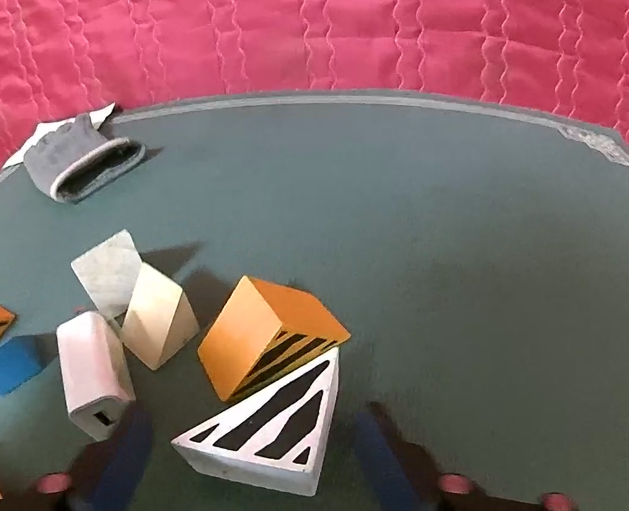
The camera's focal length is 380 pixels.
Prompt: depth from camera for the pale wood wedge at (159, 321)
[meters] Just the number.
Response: 0.144

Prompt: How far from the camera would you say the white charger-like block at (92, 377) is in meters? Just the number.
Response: 0.110

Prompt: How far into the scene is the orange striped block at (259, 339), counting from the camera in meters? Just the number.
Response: 0.130

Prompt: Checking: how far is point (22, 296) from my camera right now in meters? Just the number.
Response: 0.185

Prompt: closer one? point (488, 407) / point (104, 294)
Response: point (488, 407)

